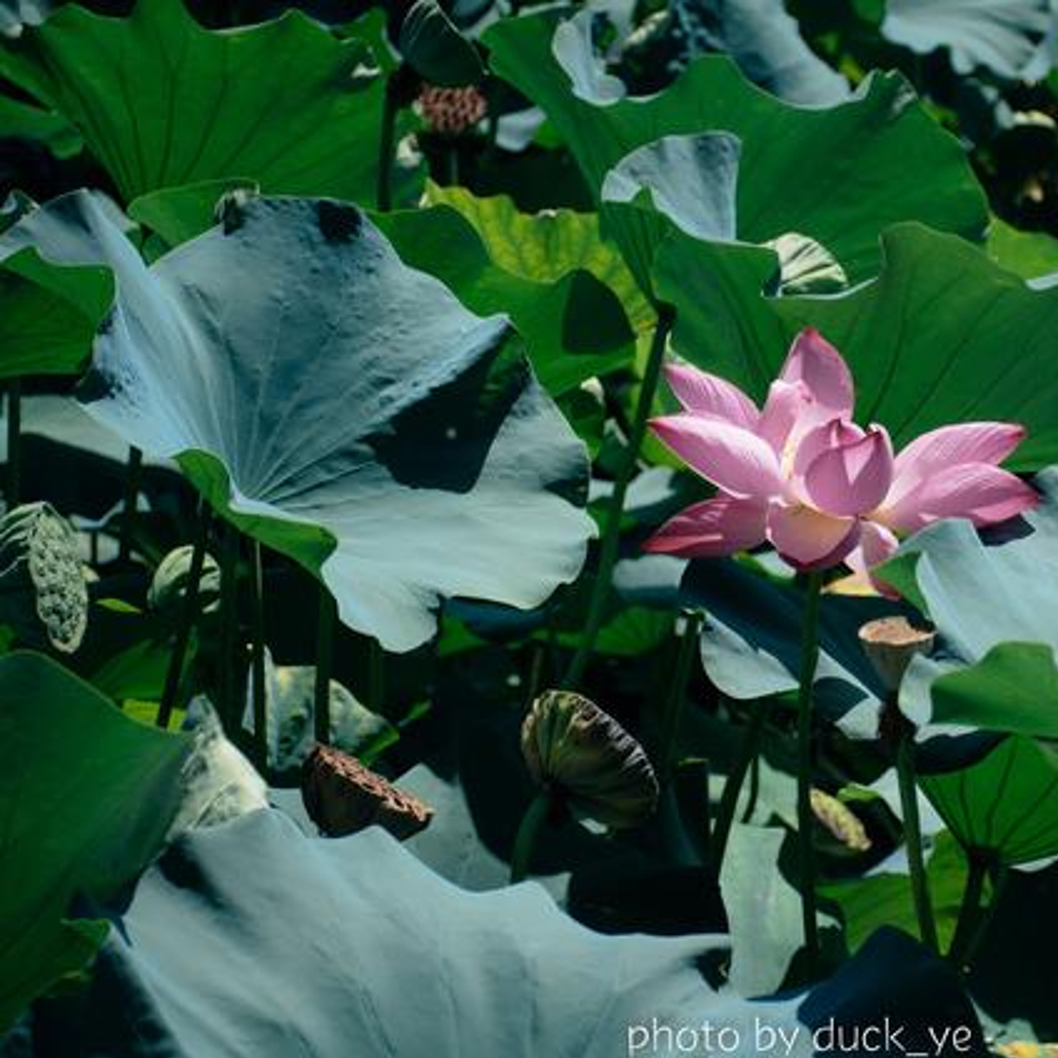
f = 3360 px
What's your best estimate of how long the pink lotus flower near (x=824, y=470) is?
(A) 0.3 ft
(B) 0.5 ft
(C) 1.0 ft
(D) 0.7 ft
D
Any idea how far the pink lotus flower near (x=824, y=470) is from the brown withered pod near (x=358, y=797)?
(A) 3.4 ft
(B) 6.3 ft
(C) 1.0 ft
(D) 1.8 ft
C
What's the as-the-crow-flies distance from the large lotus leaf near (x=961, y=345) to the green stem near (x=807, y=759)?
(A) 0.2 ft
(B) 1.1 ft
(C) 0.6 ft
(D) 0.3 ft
B
